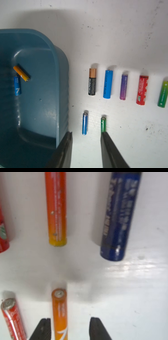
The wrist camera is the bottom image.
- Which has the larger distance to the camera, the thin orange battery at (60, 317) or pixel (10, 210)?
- The thin orange battery at (60, 317).
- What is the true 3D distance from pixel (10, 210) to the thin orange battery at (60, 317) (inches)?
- 2.8 inches.
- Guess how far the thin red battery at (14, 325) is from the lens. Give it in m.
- 0.108 meters.
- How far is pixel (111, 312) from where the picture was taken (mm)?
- 115 millimeters.
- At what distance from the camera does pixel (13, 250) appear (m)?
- 0.090 meters.
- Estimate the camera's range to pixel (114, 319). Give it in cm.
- 11.8 centimeters.
